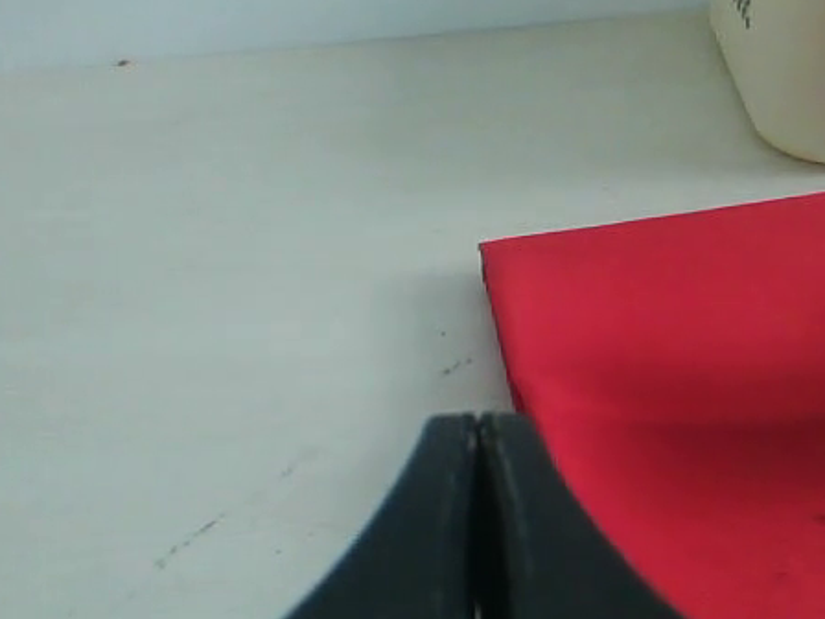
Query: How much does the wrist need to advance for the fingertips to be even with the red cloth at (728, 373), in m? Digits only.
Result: 0.208
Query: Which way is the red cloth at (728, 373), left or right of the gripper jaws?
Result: right
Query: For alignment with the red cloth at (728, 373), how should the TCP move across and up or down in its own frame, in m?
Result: right 0.096, down 0.099
